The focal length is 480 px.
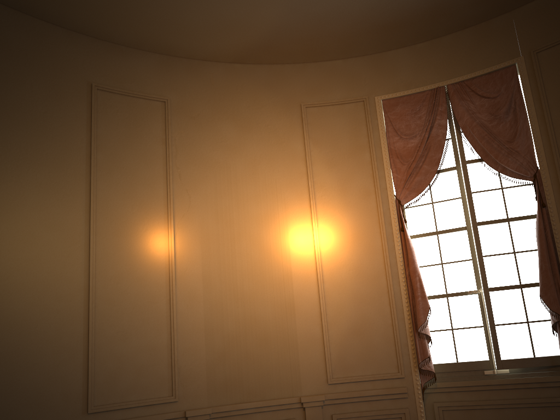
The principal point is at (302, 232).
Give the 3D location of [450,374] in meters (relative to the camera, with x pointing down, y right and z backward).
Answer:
(1.33, 1.38, -4.52)

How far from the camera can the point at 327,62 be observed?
518 cm

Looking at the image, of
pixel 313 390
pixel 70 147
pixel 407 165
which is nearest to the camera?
pixel 70 147

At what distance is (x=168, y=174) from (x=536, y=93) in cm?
346

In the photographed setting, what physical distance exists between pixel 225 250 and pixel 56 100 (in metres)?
1.93

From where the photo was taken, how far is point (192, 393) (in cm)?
415

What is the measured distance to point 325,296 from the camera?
4615 mm

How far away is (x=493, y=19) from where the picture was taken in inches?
186

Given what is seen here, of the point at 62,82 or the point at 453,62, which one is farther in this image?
the point at 453,62

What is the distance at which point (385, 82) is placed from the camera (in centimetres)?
504

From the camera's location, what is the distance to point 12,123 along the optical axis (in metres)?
3.83

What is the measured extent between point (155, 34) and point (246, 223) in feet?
6.41

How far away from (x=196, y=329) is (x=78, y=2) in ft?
9.62

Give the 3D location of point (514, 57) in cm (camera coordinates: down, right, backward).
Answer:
(-164, 200, -456)

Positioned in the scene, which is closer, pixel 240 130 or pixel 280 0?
pixel 280 0

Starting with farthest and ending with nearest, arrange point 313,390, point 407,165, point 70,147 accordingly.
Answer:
point 407,165 > point 313,390 > point 70,147

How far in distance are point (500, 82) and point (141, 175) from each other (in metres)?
3.48

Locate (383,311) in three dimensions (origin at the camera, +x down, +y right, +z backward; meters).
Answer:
(0.74, 0.76, -4.55)

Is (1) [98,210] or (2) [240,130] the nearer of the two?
(1) [98,210]

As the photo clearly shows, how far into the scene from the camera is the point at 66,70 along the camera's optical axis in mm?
4247

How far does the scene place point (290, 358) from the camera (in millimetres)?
4449

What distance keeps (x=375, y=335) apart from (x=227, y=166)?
216cm

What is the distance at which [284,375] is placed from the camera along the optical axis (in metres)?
4.41
